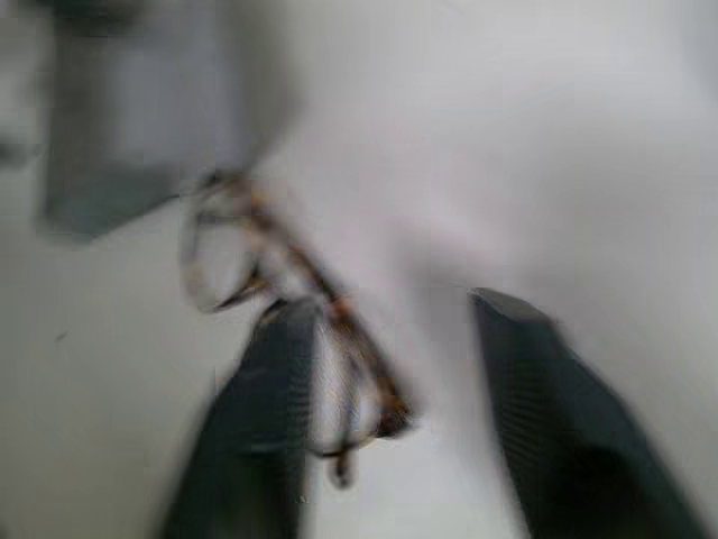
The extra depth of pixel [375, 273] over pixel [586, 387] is 0.097 metres.
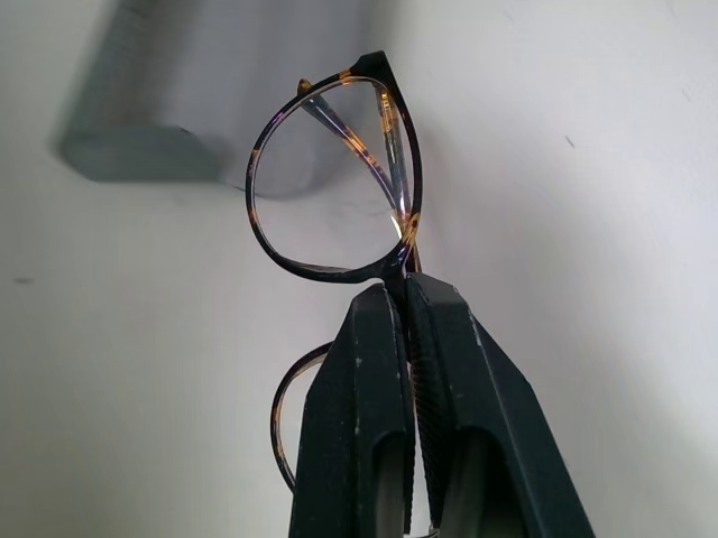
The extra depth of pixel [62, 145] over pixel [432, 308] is 0.103 metres.
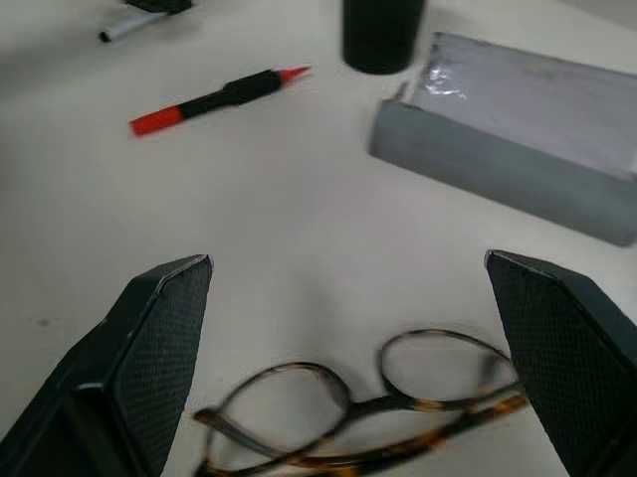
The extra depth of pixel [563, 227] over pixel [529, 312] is 0.129 metres.
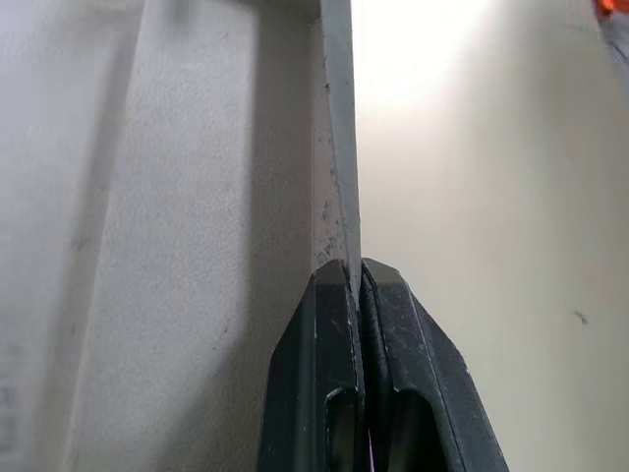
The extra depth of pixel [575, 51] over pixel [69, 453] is 0.120 metres.
